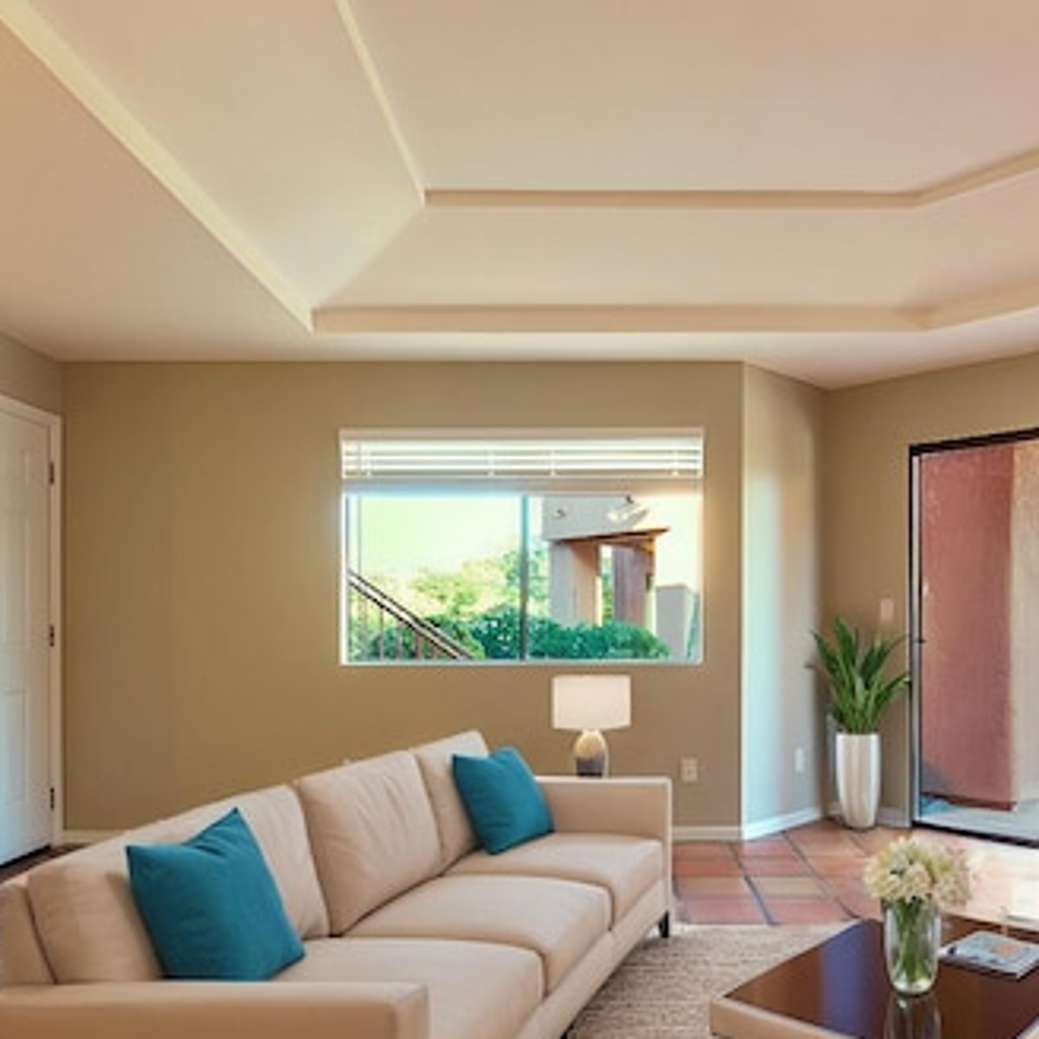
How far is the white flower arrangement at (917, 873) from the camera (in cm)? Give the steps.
Endpoints: (863, 873), (972, 873)
Actual size: about 24.7 cm
Size in pixels = 972 - 863 = 109 px
Focal length: about 970 px
Depth = focal length * actual size / size in pixels = 970 * 24.7 / 109 = 219.8 cm
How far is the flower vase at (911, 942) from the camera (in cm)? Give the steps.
Endpoints: (911, 900), (915, 997)
Actual size: about 22.3 cm
Size in pixels = sqrt((915 - 911)^2 + (997 - 900)^2) = 97 px
Depth = focal length * actual size / size in pixels = 970 * 22.3 / 97 = 223.0 cm
